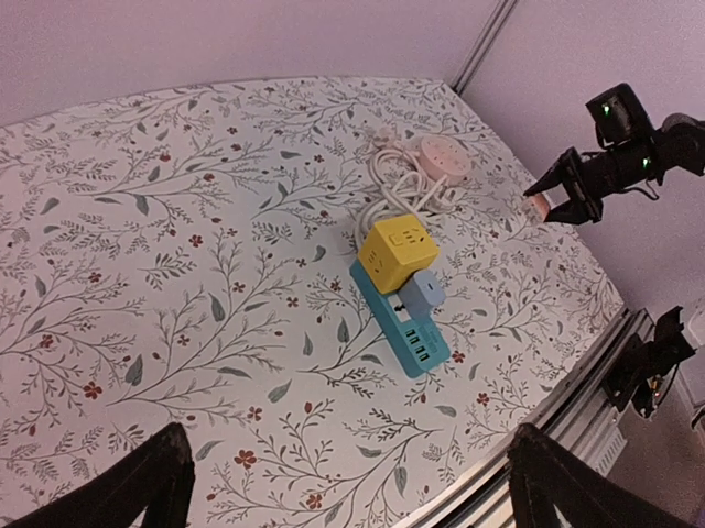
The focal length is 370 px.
- From the surface at [327, 392], how far is the surface at [582, 398] (cm)? No need to be exact. Number only.
= 40
- What's the range from the camera to the surface at [327, 392] (cm)? No need to be exact. Number only.
= 37
- Give the depth of the surface at [42, 206] relative to the camera. (Unit: cm) No need to be exact. Number only.
= 37
- How far is the surface at [666, 177] from me, looking through this camera (cm)? No need to be exact. Number only.
= 56
- Assess if the surface at [582, 398] is at a larger distance from the camera than the surface at [214, 491]. Reply YES or NO.
= YES.
- Please tell me the depth of the surface at [448, 323] as seen from the camera. (Unit: cm) No need to be exact. Number only.
= 47
